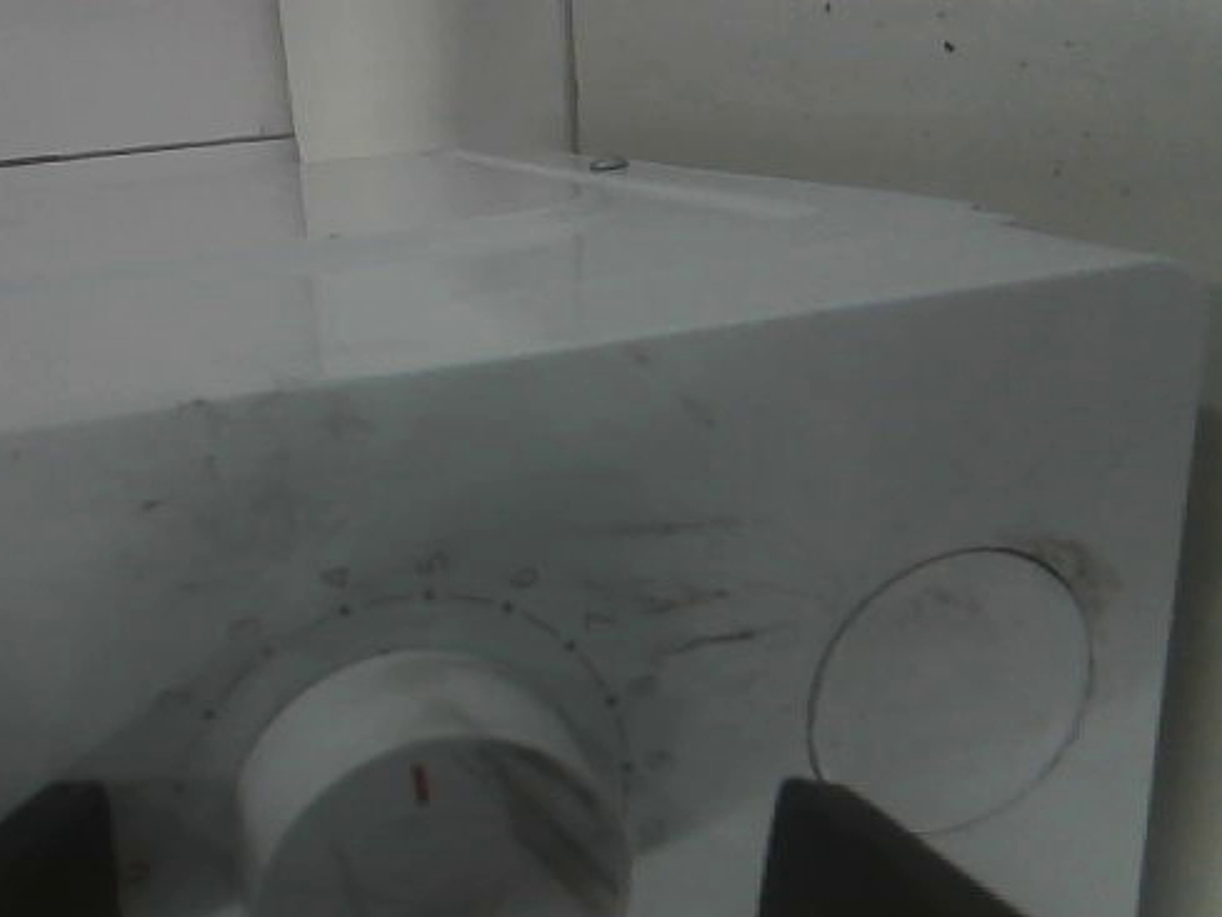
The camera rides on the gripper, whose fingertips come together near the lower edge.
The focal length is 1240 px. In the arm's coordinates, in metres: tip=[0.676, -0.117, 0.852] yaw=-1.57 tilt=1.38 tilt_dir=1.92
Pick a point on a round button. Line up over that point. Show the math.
Round button: pixel (950, 685)
Where the gripper would land: (431, 874)
Error right in the image ≈ -0.012 m (measured parallel to the ground, though from here the point appears right of the landing spot)
Error up in the image ≈ 0.001 m
Image right, in the arm's axes = (cos(yaw), sin(yaw)) = (cos(-1.57), sin(-1.57)) = (0.001, -1.000)
Image up, in the arm's axes = (-sin(yaw), cos(yaw)) = (1.000, 0.001)
Move = error right · image right + error up · image up = -0.012 · (0.001, -1.000) + 0.001 · (1.000, 0.001) = (0.001, 0.012) m
Target = tip + move = (0.676, -0.117) + (0.001, 0.012) = (0.677, -0.105) m
Distance to move = √(0.001² + 0.012²) = 0.012 m
Lined up before the move (within 0.02 m)? 0.012 < 0.02, so yes
